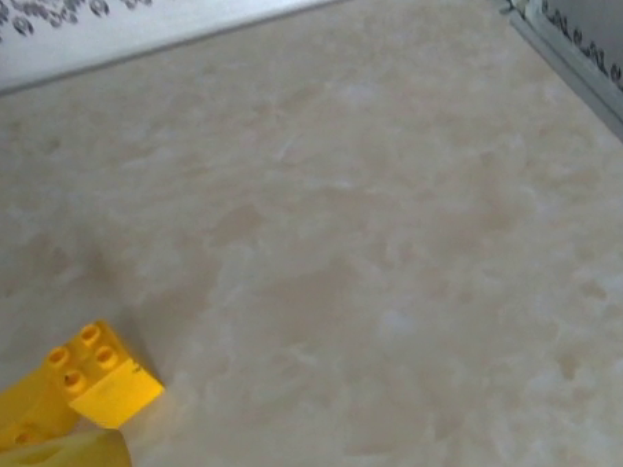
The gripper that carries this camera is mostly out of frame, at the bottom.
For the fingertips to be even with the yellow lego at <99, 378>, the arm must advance 12.5 cm.
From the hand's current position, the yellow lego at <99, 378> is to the left.
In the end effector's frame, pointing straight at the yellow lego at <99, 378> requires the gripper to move down.
